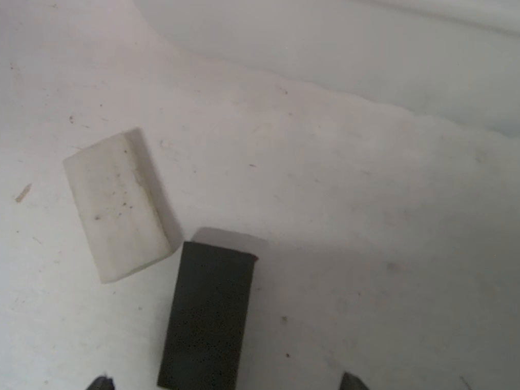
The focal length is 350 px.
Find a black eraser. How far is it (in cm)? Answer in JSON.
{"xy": [207, 321], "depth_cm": 11.2}
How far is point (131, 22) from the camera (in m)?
0.145
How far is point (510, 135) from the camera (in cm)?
12.7
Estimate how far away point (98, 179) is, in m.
0.122
